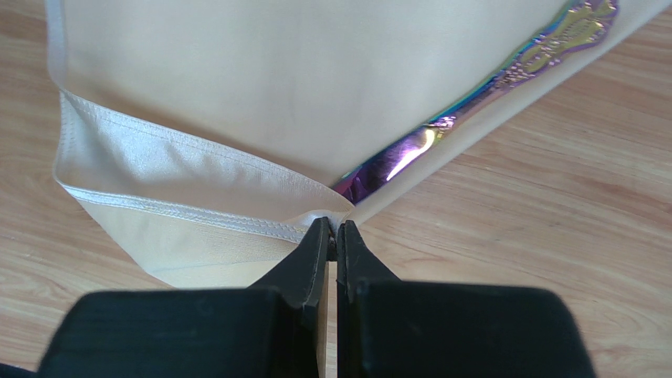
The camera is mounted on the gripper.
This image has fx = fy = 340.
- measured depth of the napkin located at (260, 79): 0.200 metres
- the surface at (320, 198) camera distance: 0.209 metres
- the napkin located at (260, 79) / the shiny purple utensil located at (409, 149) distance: 0.098 metres
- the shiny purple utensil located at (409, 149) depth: 0.202 metres
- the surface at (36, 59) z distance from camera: 0.209 metres
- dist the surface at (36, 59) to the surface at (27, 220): 0.113 metres
